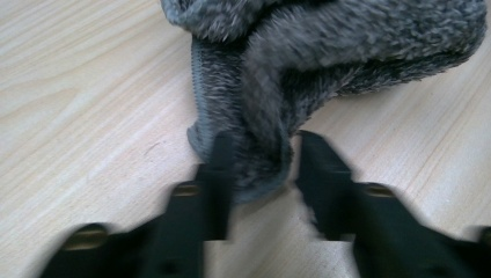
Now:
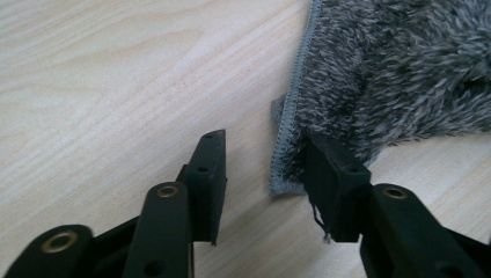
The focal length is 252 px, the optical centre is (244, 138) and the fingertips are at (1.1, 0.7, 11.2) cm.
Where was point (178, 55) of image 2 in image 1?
[54, 113]
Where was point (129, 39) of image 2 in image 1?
[5, 108]
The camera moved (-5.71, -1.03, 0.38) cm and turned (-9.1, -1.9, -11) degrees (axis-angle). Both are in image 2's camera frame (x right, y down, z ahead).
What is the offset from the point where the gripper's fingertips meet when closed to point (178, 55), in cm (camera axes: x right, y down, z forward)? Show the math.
In image 1: (54, 113)
Lens distortion: small
With the camera's turn undone = (54, 113) rotated by (9.1, 1.9, 11) degrees = (72, 37)
Parallax in x = 72 - 178 = -106 px
Pixels from centre = 72 - 244 = -172 px
Depth = (focal length * move right - pixels from centre * move ahead) / parallax = (252 * (-5.71) - (-172) * 0.38) / (-106) = (-1438.92 - (-65.36)) / (-106) = -1373.56 / (-106) = 13.0 cm
Right of the camera = (x - centre x) * depth / focal length = (178 - 244) * 13.0 / 252 = -3.4 cm
Down from the camera = (y - centre y) * depth / focal length = (55 - 138) * 13.0 / 252 = -4.3 cm
Offset = (right, down, depth) - fingertips = (-3.4, -4.3, 13.0) - (1.1, 0.7, 11.2) = (-4.5, -5.0, 1.8) cm
Would closing now pinch that exact spot? no
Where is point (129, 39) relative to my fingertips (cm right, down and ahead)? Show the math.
In image 1: (5, 108)
Lens distortion: small
With the camera's turn undone = (5, 108) rotated by (9.1, 1.9, 11) degrees = (24, 22)
Parallax in x = 24 - 129 = -105 px
Pixels from centre = 24 - 244 = -220 px
Depth = (focal length * move right - pixels from centre * move ahead) / parallax = (252 * (-5.71) - (-220) * 0.38) / (-105) = (-1438.92 - (-83.6)) / (-105) = -1355.32 / (-105) = 12.9 cm
Right of the camera = (x - centre x) * depth / focal length = (129 - 244) * 12.9 / 252 = -5.9 cm
Down from the camera = (y - centre y) * depth / focal length = (39 - 138) * 12.9 / 252 = -5.1 cm
Offset = (right, down, depth) - fingertips = (-5.9, -5.1, 12.9) - (1.1, 0.7, 11.2) = (-7.0, -5.8, 1.7) cm
Would closing now pinch that exact spot? no
